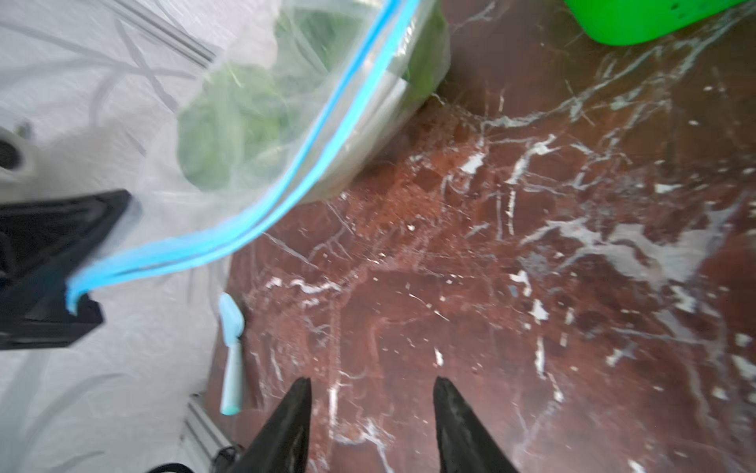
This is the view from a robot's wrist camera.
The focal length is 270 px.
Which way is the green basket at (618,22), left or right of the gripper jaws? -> right
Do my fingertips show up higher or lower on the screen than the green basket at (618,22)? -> lower
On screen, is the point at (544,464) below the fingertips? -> yes
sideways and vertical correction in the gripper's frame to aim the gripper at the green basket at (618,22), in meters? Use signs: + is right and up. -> [0.147, 0.125]
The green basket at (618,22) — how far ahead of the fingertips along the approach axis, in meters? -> 0.134
